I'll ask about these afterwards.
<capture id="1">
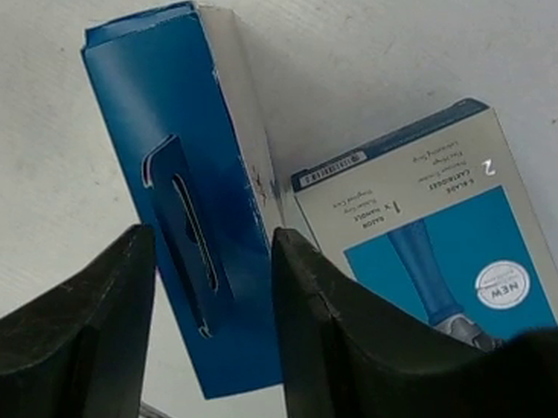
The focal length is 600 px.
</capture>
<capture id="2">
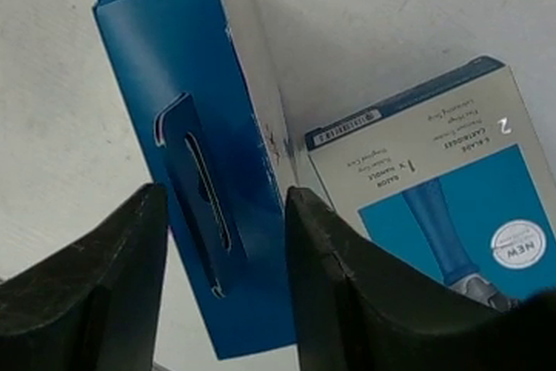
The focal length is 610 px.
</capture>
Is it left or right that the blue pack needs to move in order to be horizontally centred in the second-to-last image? right
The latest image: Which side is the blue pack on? left
